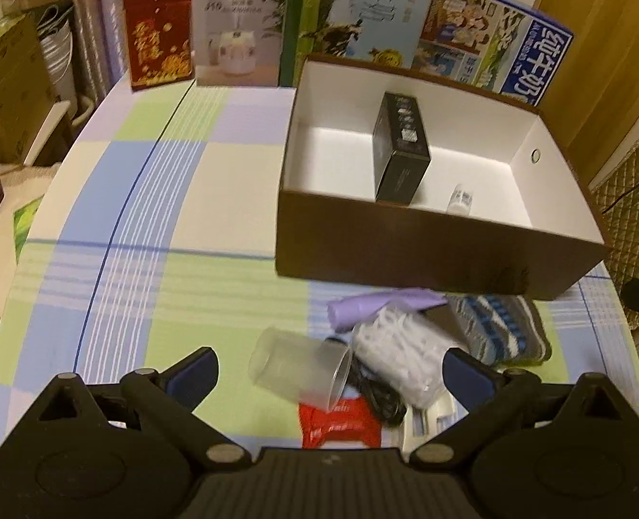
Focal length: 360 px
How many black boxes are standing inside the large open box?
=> There is one black box inside it.
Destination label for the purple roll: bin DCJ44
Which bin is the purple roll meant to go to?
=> Bin DCJ44
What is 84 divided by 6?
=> It is 14
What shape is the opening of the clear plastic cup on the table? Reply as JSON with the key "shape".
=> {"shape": "round"}
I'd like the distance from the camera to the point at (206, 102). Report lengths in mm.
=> approx. 491 millimetres
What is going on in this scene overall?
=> A robot gripper is facing a table covered with a pastel plaid cloth. An open box with a white interior sits on the table, and a small pile of mixed items lies in front of it. Colourful printed packages and books stand along the back.
